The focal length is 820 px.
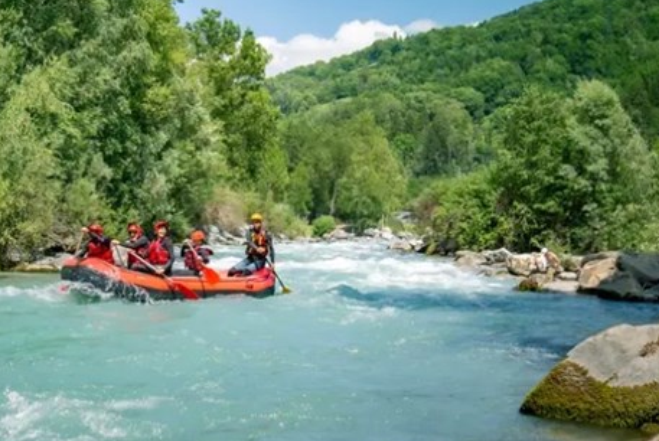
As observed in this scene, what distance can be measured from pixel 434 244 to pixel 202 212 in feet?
38.7

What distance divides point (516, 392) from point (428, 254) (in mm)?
27798

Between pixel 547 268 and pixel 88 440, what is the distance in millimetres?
19685

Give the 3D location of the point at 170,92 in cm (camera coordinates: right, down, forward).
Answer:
(-630, -507, 3223)

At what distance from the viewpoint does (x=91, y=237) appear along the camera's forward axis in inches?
699

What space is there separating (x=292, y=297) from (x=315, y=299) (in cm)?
54

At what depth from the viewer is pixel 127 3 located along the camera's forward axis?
2962 centimetres

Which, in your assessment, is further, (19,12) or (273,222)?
(273,222)

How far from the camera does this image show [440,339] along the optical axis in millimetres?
13296

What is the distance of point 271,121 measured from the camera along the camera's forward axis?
48.0 m

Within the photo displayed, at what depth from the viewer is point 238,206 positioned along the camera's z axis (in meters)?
44.6

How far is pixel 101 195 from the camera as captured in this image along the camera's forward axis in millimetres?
27609

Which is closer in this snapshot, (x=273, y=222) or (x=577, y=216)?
(x=577, y=216)

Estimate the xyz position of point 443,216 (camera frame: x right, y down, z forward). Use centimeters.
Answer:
(501, -18, 3698)

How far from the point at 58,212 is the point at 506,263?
14118 mm

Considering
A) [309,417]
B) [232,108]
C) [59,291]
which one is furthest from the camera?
[232,108]

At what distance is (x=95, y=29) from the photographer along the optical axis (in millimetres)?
28116

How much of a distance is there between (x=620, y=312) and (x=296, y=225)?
135 ft

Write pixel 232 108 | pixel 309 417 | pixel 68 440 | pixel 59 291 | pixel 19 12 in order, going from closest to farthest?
pixel 68 440 < pixel 309 417 < pixel 59 291 < pixel 19 12 < pixel 232 108

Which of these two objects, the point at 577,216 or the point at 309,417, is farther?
the point at 577,216

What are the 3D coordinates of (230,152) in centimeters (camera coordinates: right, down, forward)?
(-578, -397, 4744)

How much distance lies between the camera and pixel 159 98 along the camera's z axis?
31.6 meters

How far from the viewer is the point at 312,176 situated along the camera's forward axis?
76.8 metres
